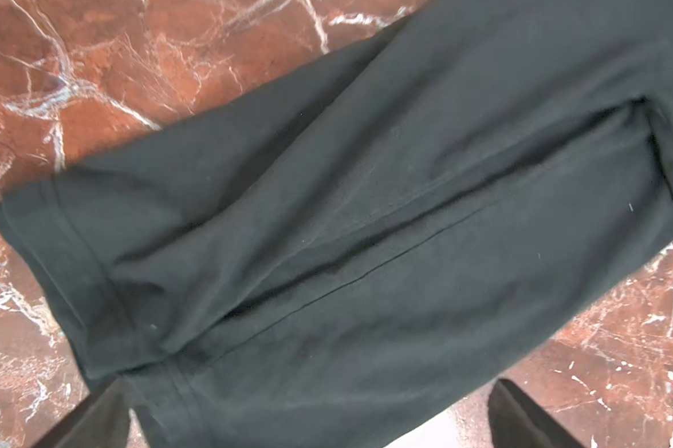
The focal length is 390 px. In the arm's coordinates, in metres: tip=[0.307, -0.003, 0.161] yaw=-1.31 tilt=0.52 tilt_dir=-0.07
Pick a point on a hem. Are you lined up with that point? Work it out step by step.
Hem: pixel (44, 252)
Going straight down, the gripper lands at: (265, 282)
Offset right in the image ~ -0.122 m
Offset up in the image ~ 0.019 m
Image right, in the arm's axes = (cos(yaw), sin(yaw)) = (cos(-1.31), sin(-1.31)) = (0.258, -0.966)
Image up, in the arm's axes = (-sin(yaw), cos(yaw)) = (0.966, 0.258)
Move = offset right * image right + offset up * image up = -0.122 * (0.258, -0.966) + 0.019 * (0.966, 0.258) = (-0.013, 0.123) m
Goal = tip + move = (0.307, -0.003) + (-0.013, 0.123) = (0.294, 0.120) m
Length of the move = sqrt((-0.013)**2 + 0.123**2) = 0.124 m
Lined up (within 0.02 m)? 0.124 >= 0.02, so no
